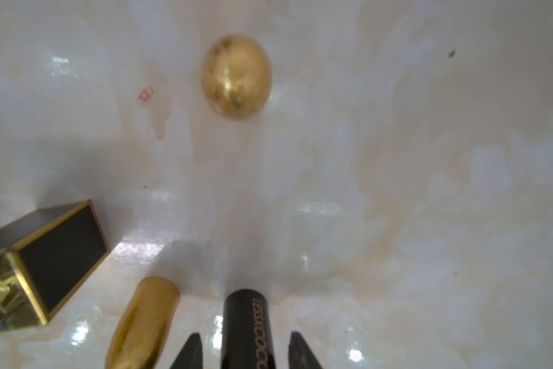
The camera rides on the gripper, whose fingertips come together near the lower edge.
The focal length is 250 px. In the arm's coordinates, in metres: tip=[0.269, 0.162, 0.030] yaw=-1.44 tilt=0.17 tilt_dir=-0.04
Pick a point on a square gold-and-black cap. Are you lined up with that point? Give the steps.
Square gold-and-black cap: at (21, 264)
Going straight down, the gripper lands at: (246, 351)
Error right in the image ≈ -0.060 m
Error up in the image ≈ 0.042 m
Image right, in the arm's axes = (cos(yaw), sin(yaw)) = (cos(-1.44), sin(-1.44)) = (0.130, -0.991)
Image up, in the arm's axes = (-sin(yaw), cos(yaw)) = (0.991, 0.130)
Move = error right × image right + error up × image up = -0.060 × (0.130, -0.991) + 0.042 × (0.991, 0.130) = (0.034, 0.065) m
New position = tip + move = (0.269, 0.162) + (0.034, 0.065) = (0.303, 0.227) m
Length of the move = √(0.034² + 0.065²) = 0.073 m
Lined up (within 0.02 m)? 0.073 ≥ 0.02, so no
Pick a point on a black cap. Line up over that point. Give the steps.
Black cap: at (247, 354)
Going straight down, the gripper lands at: (246, 351)
Error right in the image ≈ -0.001 m
Error up in the image ≈ 0.008 m
Image right, in the arm's axes = (cos(yaw), sin(yaw)) = (cos(-1.44), sin(-1.44)) = (0.130, -0.991)
Image up, in the arm's axes = (-sin(yaw), cos(yaw)) = (0.991, 0.130)
Move = error right × image right + error up × image up = -0.001 × (0.130, -0.991) + 0.008 × (0.991, 0.130) = (0.008, 0.002) m
New position = tip + move = (0.269, 0.162) + (0.008, 0.002) = (0.277, 0.164) m
Length of the move = √(0.008² + 0.002²) = 0.008 m
Lined up before moving (within 0.02 m)? 0.008 < 0.02, so yes
